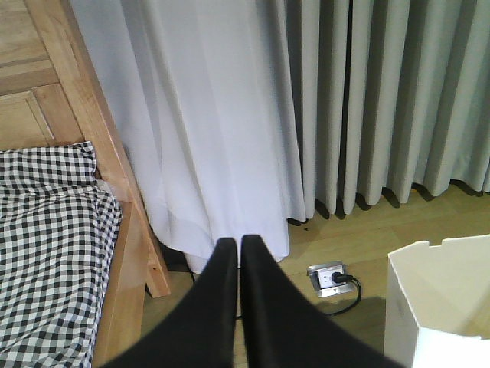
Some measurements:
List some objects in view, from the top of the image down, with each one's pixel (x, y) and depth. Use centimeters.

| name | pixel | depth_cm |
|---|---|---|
| wooden bed frame | [50, 93] | 85.0 |
| white curtain | [232, 118] | 103.0 |
| black white checkered bedding | [58, 230] | 75.4 |
| white box | [438, 308] | 77.9 |

